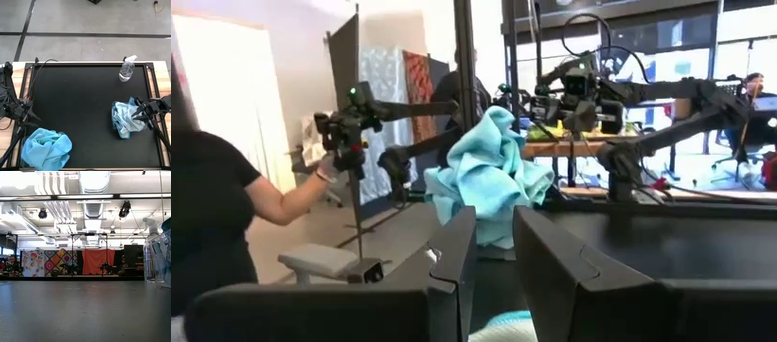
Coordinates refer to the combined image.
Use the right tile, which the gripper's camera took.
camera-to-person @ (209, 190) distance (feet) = 2
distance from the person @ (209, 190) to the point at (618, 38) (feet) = 14
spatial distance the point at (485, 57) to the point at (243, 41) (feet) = 8
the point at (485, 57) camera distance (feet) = 12
